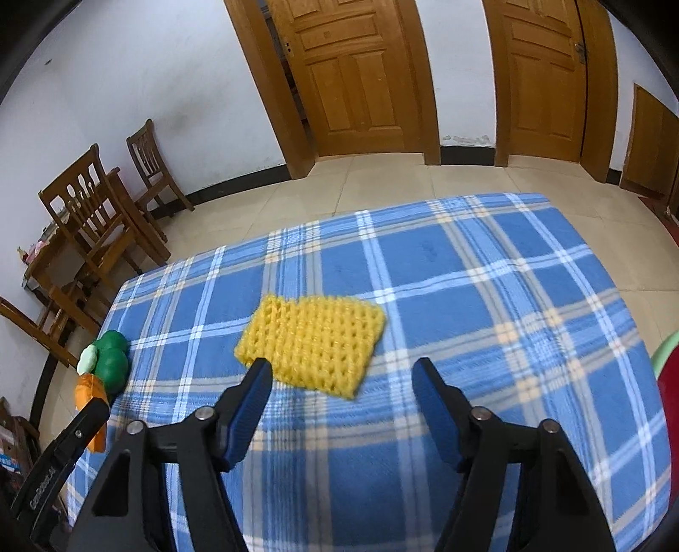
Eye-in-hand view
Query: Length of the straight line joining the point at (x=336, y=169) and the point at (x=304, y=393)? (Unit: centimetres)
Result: Looks like 170.7 centimetres.
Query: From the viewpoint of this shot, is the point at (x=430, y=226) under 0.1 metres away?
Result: No
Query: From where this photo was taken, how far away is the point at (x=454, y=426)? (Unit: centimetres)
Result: 6.9 centimetres or so.
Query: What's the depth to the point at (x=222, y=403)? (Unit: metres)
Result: Approximately 0.080 metres.
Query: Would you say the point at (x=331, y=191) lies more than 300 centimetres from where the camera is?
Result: No
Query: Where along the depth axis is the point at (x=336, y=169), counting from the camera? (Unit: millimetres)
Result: The depth is 1595 millimetres.
